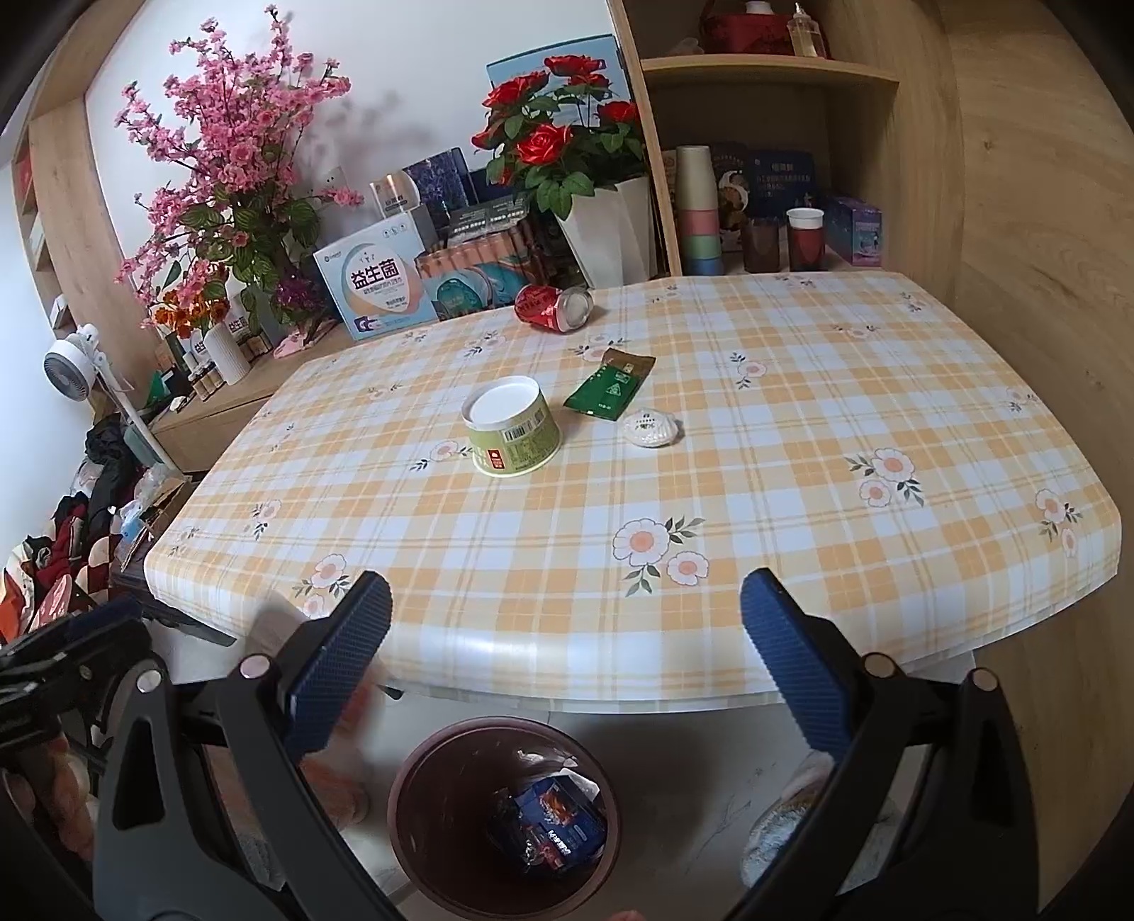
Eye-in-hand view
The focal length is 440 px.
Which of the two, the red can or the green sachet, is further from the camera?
the red can

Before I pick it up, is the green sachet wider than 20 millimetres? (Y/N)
Y

